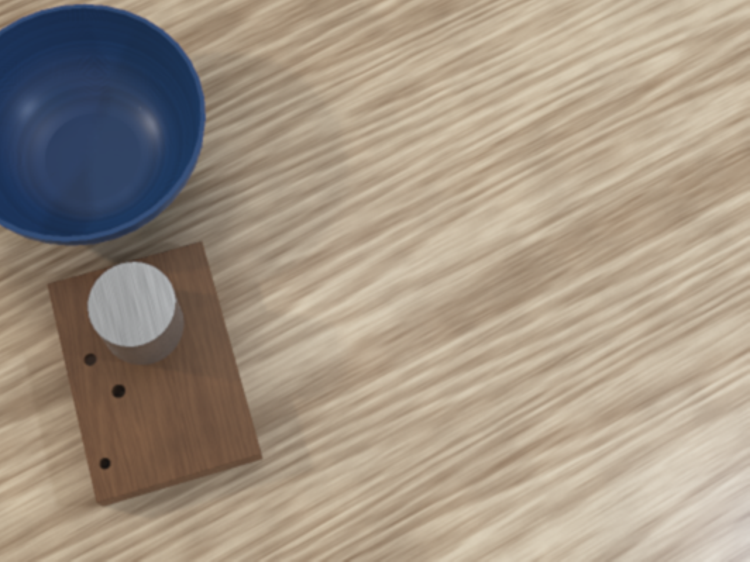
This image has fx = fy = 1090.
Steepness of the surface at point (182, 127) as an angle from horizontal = 54 deg
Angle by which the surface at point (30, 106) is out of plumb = 49 deg
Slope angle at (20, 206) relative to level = 48 deg
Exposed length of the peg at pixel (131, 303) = 49 millimetres
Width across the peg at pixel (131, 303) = 50 millimetres
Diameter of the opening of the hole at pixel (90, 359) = 8 millimetres
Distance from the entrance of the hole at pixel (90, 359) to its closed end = 6 millimetres
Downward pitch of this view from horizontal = 73 deg
